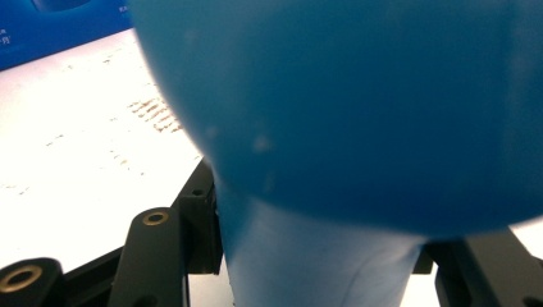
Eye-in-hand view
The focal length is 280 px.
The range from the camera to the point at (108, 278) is 6.7 centimeters.
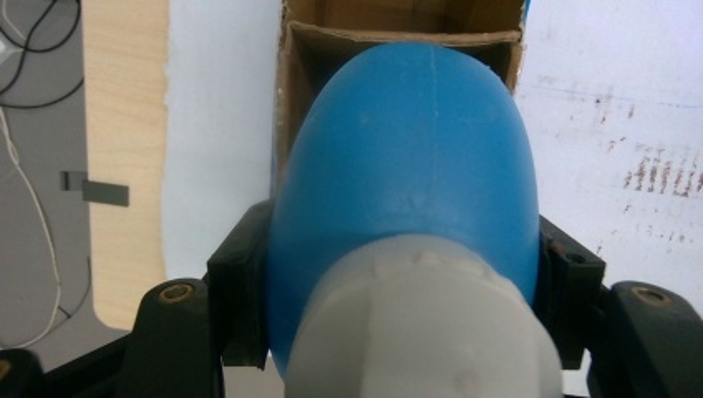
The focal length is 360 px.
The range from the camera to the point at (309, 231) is 7.7 centimeters.
